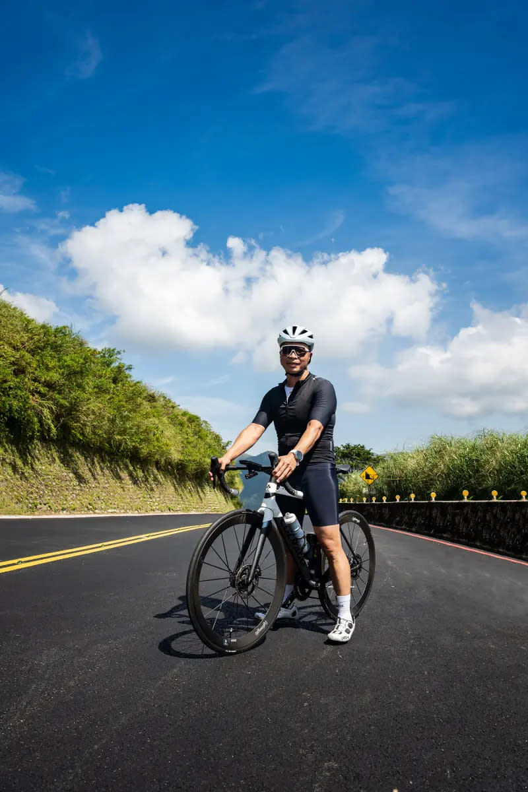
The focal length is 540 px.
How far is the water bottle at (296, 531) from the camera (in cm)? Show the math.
Opposite edges: (286, 513), (308, 551)
Real size: about 32.6 cm
Size in pixels = sqrt((308 - 286)^2 + (551 - 513)^2) = 44 px
Depth = focal length * real size / size in pixels = 540 * 32.6 / 44 = 400.1 cm
